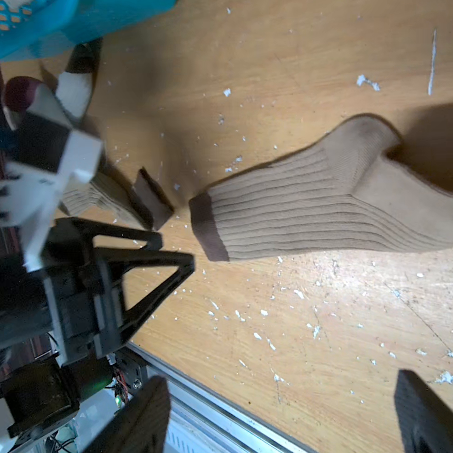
<question>If I put my fingers on the left side of the plain tan sock located at (335, 196), from the camera's view, are they between the plain tan sock located at (335, 196) and the brown cuff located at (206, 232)? Format: JSON</question>
<answer>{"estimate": "yes"}</answer>
<question>Split the photo with one vertical cut so the brown cuff and the plain tan sock located at (335, 196) land in different parts: is the brown cuff in the left or right part? Format: JSON</question>
<answer>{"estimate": "left"}</answer>
